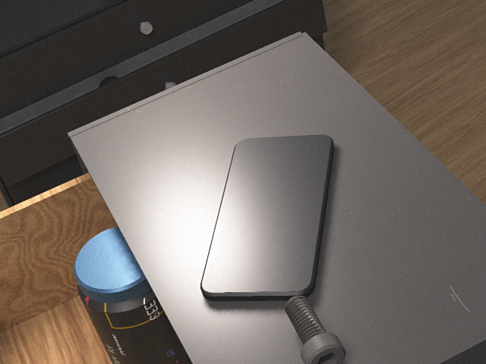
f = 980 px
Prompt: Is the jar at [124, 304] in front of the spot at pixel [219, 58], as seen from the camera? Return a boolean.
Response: true

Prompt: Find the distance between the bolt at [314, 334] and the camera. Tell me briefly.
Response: Approximately 57.8cm.

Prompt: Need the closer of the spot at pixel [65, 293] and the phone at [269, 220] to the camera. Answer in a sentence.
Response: That's the phone at [269, 220].

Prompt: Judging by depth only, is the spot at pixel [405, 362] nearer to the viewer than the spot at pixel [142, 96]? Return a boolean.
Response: true

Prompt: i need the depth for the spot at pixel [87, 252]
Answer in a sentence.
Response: Its depth is about 72.4cm.

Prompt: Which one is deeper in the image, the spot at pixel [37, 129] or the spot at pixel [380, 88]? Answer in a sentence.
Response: The spot at pixel [380, 88] is the farther one.

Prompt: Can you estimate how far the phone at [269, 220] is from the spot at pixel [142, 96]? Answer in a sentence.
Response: That's roughly 154.9cm.

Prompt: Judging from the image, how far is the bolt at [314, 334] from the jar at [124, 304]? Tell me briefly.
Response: About 17.6cm.

